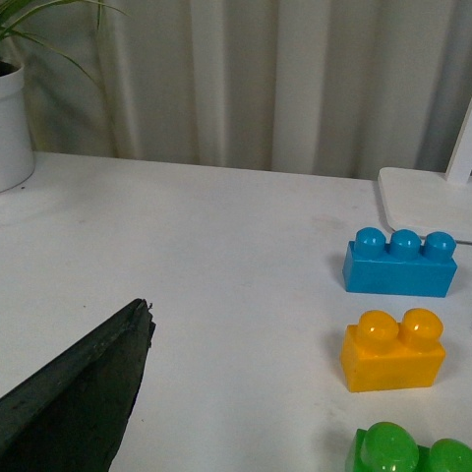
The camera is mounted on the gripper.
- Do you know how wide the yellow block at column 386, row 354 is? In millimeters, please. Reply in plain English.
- To fit around the yellow block at column 386, row 354, the fingers should spread 69 mm.
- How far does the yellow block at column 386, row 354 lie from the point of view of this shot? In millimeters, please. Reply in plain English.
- The yellow block at column 386, row 354 has a depth from the camera of 266 mm.
